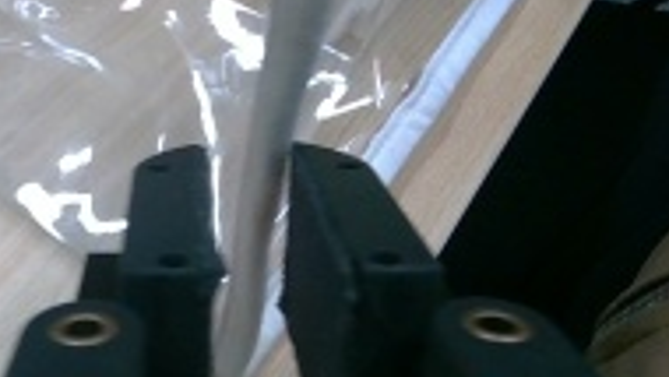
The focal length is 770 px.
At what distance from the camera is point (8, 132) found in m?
0.20

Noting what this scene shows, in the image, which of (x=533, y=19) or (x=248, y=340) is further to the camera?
(x=533, y=19)

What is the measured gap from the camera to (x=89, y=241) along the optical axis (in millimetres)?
186

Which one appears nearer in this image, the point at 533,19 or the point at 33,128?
the point at 33,128

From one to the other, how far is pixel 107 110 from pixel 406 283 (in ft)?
0.49

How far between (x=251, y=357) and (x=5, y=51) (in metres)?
0.12

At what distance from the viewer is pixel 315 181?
102 millimetres

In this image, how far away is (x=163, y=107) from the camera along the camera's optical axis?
0.21 meters

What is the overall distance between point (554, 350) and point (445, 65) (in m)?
0.18

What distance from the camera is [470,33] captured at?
25.6 cm

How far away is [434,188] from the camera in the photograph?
0.716ft

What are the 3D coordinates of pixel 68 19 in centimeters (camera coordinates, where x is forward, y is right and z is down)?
(22.5, -8.1, -5.1)

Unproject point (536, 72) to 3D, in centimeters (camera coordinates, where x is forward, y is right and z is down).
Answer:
(25.2, 6.0, -3.5)

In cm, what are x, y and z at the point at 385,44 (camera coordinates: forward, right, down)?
(24.6, 1.4, -4.4)

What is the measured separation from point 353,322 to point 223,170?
13.0 centimetres

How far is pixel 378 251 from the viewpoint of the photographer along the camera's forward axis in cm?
8.6

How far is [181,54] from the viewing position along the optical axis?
22.7 centimetres

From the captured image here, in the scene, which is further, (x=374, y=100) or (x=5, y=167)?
(x=374, y=100)

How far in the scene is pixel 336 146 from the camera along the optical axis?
0.22m

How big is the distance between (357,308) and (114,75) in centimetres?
15.7

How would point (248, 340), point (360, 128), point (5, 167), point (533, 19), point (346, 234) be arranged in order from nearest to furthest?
point (346, 234) → point (248, 340) → point (5, 167) → point (360, 128) → point (533, 19)

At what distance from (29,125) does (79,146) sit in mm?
16

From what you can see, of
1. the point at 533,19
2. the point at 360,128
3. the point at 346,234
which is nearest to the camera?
the point at 346,234
